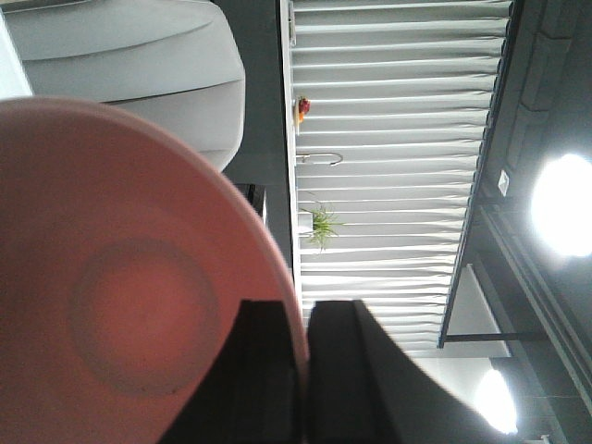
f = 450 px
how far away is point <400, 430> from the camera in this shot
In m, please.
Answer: Around 0.067 meters.
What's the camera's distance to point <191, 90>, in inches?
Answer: I'd say 40.2 inches.
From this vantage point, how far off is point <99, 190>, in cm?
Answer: That's 14.6 centimeters.
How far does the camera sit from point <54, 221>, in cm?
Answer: I'd say 15.2 centimeters.
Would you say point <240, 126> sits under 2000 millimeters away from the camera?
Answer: Yes
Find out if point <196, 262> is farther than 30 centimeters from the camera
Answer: No
